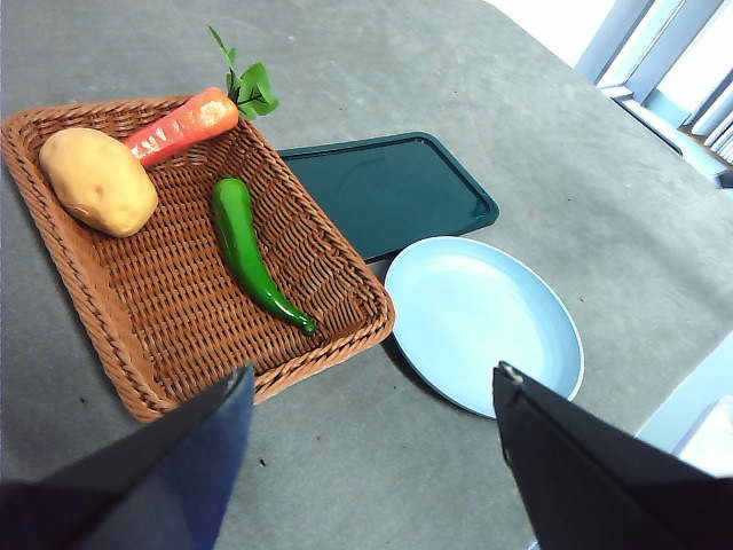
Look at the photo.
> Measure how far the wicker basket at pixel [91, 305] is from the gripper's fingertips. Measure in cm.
Distance from the claw tips to the wicker basket at pixel [91, 305] is estimated at 24.7 cm.
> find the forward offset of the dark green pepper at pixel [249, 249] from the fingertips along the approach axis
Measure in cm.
Only counting the approach direction, the dark green pepper at pixel [249, 249] is forward of the fingertip plane by 27.9 cm.
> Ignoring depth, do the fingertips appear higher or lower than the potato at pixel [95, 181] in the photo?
In the photo, the fingertips appear lower than the potato at pixel [95, 181].
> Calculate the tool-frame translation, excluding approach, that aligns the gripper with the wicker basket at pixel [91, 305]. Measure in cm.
To center the wicker basket at pixel [91, 305] on the tool axis, the gripper moves 17.0 cm to the left and 5.4 cm down.
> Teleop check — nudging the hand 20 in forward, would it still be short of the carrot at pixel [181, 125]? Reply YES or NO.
NO
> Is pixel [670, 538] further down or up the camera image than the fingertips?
In the camera image, pixel [670, 538] appears further down.
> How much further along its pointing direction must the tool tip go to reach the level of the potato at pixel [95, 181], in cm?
Looking down the gripper's axis, the fingertips are behind the potato at pixel [95, 181] by 25.4 cm.
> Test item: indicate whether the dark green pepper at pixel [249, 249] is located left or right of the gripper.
Compared with the jaws, the dark green pepper at pixel [249, 249] is off to the left.
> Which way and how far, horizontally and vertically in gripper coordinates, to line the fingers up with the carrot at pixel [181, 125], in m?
Aligning the claw with the carrot at pixel [181, 125] in the gripper frame takes 0.161 m to the left and 0.037 m up.
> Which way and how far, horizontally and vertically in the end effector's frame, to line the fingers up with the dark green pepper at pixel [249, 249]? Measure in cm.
In the end effector's frame, pointing the fingers straight at the dark green pepper at pixel [249, 249] calls for a shift of 10.0 cm to the left and 5.3 cm down.
